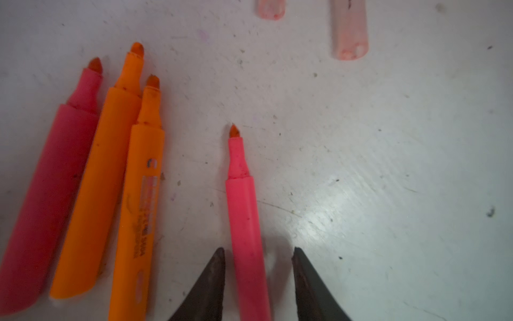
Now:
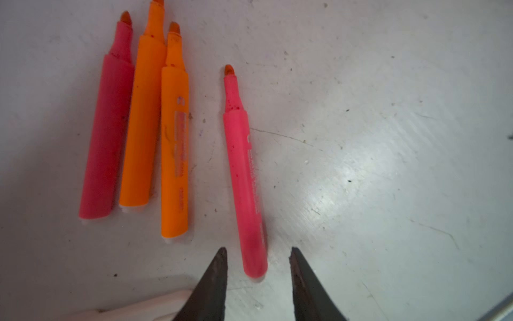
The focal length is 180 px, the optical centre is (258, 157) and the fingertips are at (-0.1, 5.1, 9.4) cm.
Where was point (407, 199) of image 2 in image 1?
[400, 279]
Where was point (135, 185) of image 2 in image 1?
[77, 268]
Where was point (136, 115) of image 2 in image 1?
[91, 179]
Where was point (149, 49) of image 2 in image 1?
[119, 103]
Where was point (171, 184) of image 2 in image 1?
[128, 267]
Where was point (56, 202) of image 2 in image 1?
out of view
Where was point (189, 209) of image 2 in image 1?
[150, 292]
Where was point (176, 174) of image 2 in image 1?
[135, 253]
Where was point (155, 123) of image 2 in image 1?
[116, 186]
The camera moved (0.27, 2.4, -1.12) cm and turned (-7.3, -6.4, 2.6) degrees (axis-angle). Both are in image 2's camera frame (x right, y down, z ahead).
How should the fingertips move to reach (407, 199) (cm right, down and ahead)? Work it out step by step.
Same point in image 1: (400, 279)
Lens distortion: small, but non-square pixels can throw off triangulation
Depth ~ 11.3 cm
Right of the camera = (x - centre x) * depth / focal length = (407 - 258) * 11.3 / 180 = 9.4 cm
Down from the camera = (y - centre y) * depth / focal length = (199 - 157) * 11.3 / 180 = 2.6 cm
Offset = (right, down, depth) - fingertips = (9.4, 2.6, 11.3) - (-0.1, 5.1, 9.4) = (9.5, -2.5, 1.9) cm
Between the fingers? no
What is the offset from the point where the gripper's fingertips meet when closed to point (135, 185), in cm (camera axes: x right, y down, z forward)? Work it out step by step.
Same point in image 1: (77, 268)
Lens distortion: small, but non-square pixels can throw off triangulation
Depth ~ 10.9 cm
Right of the camera = (x - centre x) * depth / focal length = (135 - 258) * 10.9 / 180 = -7.4 cm
Down from the camera = (y - centre y) * depth / focal length = (185 - 157) * 10.9 / 180 = 1.7 cm
Offset = (right, down, depth) - fingertips = (-7.4, 1.7, 10.9) - (-0.1, 5.1, 9.4) = (-7.3, -3.4, 1.5) cm
Between the fingers? no
